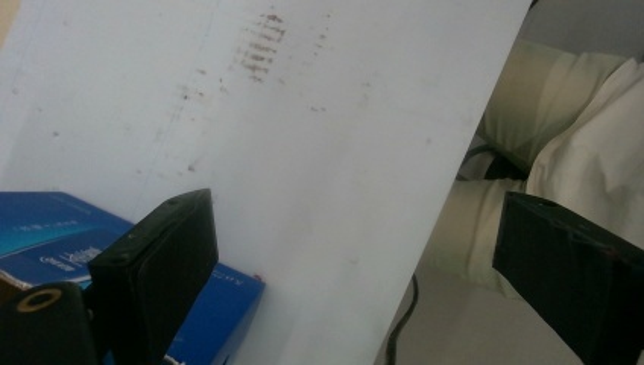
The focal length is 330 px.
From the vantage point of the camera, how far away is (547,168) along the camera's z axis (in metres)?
0.44

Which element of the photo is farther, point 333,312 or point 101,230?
point 333,312

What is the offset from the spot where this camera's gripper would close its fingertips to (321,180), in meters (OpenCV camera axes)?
(-0.011, -0.010, 0.227)

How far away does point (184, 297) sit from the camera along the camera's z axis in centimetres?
8.1

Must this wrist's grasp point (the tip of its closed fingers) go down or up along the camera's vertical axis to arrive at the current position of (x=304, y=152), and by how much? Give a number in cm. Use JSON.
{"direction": "up", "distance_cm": 3.8}

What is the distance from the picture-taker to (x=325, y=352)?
0.34m

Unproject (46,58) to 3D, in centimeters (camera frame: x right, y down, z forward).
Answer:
(-30.1, -13.5, 35.7)

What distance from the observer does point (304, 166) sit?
0.34 metres

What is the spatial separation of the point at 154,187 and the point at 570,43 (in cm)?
114.4

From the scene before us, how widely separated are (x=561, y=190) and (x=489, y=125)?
0.14 metres

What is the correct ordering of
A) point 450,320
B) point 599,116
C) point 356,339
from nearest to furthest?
point 356,339 → point 599,116 → point 450,320

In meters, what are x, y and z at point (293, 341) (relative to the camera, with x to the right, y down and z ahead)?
(-0.029, 0.164, 0.341)

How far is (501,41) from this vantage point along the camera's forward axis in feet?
1.09

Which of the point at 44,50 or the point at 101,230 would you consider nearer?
the point at 101,230

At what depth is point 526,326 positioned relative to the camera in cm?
98.9

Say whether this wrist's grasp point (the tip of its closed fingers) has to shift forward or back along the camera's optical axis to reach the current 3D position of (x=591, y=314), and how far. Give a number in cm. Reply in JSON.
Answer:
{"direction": "back", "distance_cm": 4.8}

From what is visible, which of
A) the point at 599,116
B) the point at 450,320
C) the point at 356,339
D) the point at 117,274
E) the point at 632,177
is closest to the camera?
the point at 117,274

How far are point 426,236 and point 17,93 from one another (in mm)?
465

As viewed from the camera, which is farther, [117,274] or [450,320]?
[450,320]

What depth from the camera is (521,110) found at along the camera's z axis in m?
0.46

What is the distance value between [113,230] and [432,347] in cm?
98.8

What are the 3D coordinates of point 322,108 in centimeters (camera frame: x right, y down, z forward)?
(0.1, -7.6, 34.1)

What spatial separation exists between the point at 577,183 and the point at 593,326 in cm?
42.1

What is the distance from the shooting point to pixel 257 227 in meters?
0.34

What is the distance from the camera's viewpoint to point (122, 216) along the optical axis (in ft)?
1.15

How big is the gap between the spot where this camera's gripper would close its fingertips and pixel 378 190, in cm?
22.9

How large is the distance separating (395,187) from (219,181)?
18.3cm
